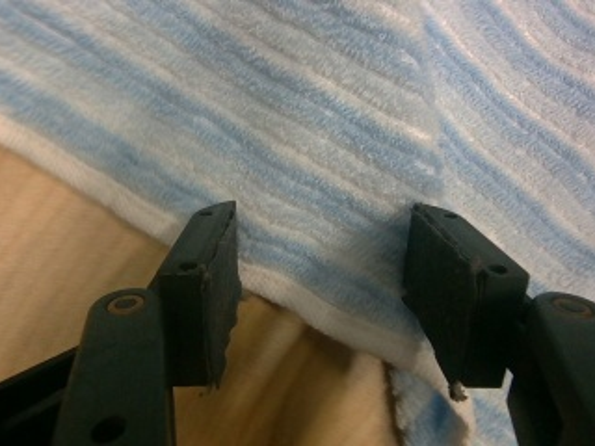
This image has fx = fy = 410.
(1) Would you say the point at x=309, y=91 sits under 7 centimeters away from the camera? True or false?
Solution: false
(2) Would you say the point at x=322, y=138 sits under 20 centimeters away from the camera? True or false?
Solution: true
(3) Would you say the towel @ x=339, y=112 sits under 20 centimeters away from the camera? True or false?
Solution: true
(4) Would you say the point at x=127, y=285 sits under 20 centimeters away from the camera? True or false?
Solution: true
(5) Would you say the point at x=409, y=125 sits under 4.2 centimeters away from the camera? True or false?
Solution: false
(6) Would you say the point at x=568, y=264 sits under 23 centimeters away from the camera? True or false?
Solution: true
